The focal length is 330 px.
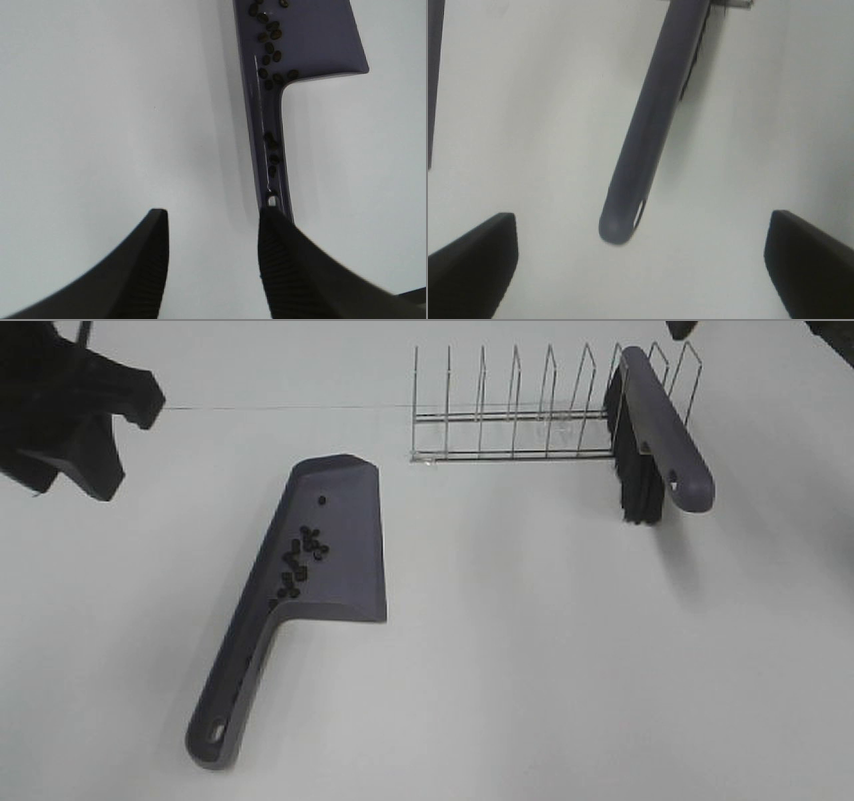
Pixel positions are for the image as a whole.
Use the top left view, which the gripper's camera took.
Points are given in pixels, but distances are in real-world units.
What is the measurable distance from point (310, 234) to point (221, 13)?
0.755 feet

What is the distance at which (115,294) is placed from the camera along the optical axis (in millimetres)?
67

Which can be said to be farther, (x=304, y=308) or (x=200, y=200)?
(x=200, y=200)

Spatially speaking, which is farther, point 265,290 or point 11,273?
point 11,273

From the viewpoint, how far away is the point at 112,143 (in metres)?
0.315

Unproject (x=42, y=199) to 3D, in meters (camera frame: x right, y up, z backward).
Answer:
(-0.161, -0.052, -0.316)

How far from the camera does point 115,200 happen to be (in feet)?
1.043

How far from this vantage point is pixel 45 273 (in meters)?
0.320

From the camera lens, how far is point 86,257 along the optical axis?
321 millimetres

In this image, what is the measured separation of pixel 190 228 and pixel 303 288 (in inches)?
10.08

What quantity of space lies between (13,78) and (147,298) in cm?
29.6

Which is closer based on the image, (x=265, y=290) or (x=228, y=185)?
(x=265, y=290)

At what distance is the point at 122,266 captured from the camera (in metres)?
0.079

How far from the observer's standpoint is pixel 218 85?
31.4 cm

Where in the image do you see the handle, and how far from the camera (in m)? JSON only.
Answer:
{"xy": [271, 156], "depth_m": 0.317}

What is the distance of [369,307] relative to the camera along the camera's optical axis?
0.203ft

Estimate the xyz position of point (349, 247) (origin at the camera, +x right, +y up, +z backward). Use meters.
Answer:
(0.137, -0.101, -0.328)

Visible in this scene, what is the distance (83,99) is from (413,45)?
31.9 cm

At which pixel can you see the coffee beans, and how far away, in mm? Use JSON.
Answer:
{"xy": [269, 46], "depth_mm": 311}
